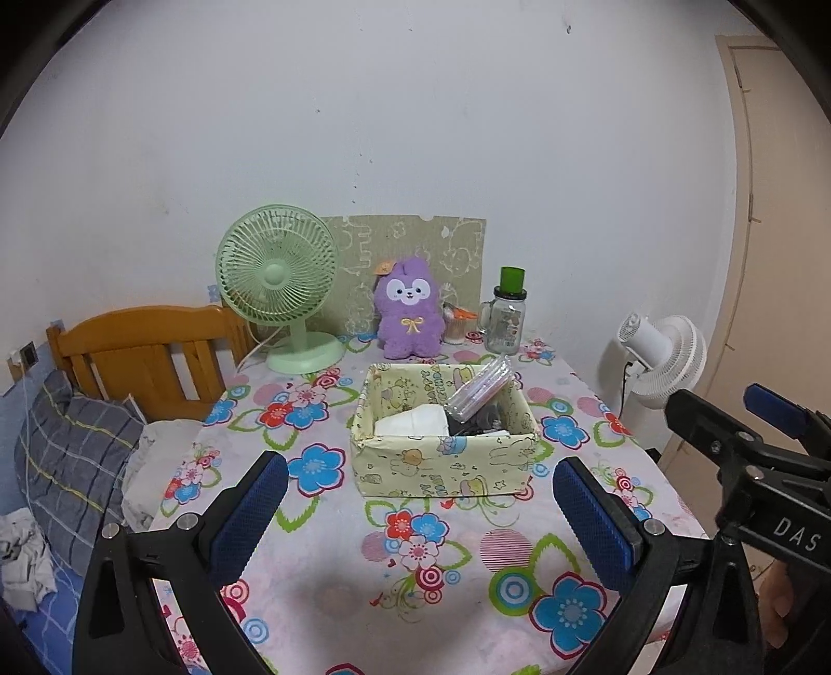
> If the purple plush rabbit is towed to the right on screen, is it being pulled toward the green desk fan?
no
> To get the green desk fan sliding toward the green lid, which side of it do I hit, left or right, camera view?
left
